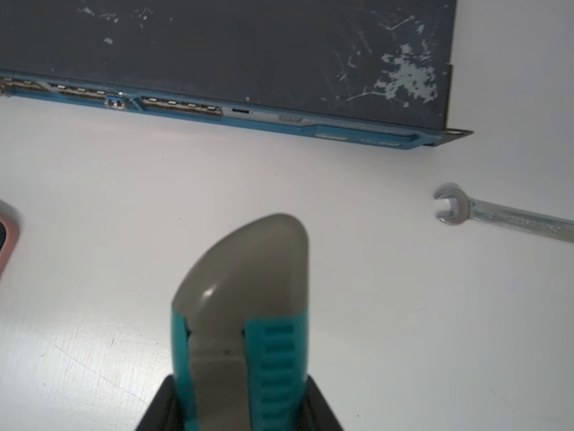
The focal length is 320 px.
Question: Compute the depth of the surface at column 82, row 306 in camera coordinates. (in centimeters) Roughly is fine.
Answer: 23 cm

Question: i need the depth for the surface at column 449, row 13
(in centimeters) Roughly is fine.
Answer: 23 cm

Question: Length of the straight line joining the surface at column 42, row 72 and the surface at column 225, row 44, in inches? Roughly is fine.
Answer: 5 in

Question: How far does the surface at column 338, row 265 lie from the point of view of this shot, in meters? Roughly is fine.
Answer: 0.26 m

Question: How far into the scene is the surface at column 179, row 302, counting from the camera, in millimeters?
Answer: 75 mm

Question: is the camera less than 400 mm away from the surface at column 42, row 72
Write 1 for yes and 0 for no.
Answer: 1

